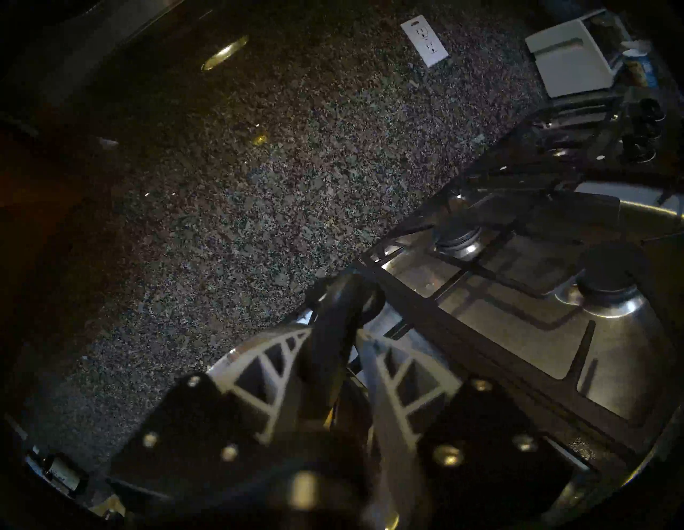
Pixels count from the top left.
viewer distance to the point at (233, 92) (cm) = 44.1
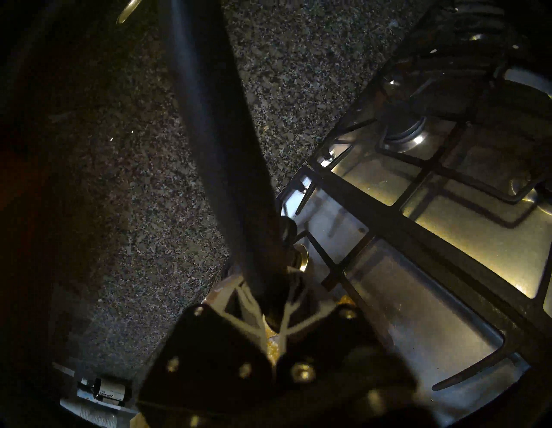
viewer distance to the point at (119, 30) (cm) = 28.4
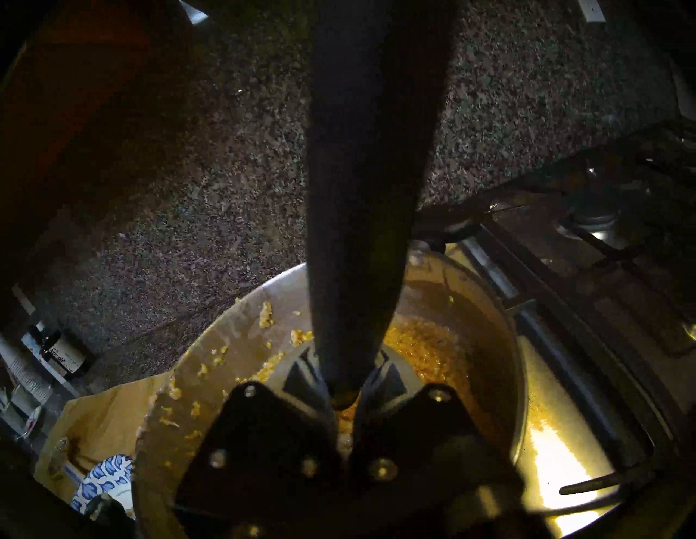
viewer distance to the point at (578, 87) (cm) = 36.3
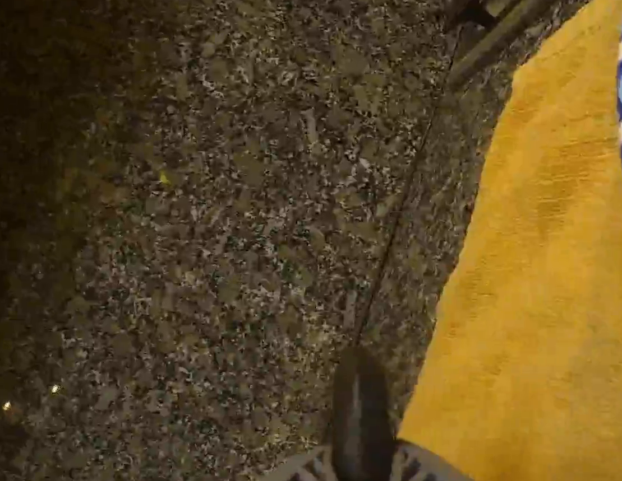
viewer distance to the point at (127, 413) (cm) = 44.2
